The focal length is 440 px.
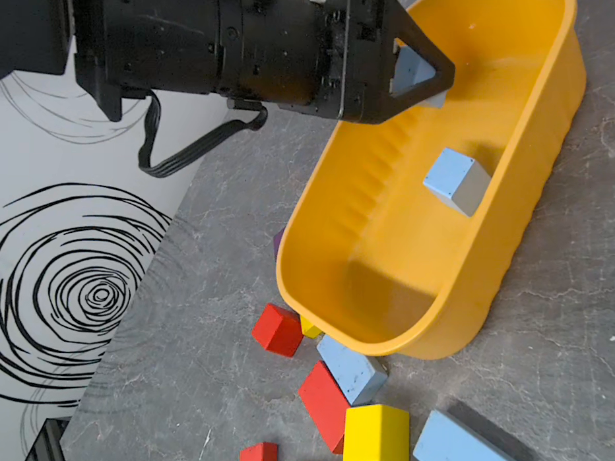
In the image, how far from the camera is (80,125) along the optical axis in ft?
2.33

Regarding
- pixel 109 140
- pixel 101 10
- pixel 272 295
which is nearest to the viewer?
pixel 101 10

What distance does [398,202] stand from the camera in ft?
1.17

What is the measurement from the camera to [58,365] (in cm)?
73.8

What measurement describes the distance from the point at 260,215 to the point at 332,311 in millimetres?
237

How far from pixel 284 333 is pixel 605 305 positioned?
0.24 metres

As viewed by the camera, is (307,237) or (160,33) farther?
(307,237)

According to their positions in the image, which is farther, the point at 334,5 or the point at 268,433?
the point at 268,433

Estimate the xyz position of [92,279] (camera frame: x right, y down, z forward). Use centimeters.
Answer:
(-31.1, 7.2, 74.3)

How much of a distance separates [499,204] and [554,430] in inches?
4.46

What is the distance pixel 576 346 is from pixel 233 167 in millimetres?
500

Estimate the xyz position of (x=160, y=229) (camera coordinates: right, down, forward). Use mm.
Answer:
(-226, 0, 780)

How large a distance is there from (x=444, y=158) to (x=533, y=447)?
17.6cm

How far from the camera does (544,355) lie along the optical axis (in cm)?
22.2

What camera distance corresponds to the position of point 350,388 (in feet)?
0.99

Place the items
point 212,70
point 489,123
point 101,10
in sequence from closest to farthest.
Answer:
point 101,10 < point 212,70 < point 489,123

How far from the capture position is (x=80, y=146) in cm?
71.1

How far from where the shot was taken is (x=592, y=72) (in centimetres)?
26.9

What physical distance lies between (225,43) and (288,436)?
0.26 metres

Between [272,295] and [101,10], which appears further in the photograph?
[272,295]

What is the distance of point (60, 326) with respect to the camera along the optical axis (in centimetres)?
73.1

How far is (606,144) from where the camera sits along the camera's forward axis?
243 millimetres

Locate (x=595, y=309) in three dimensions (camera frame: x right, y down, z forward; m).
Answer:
(0.155, 0.040, 0.211)
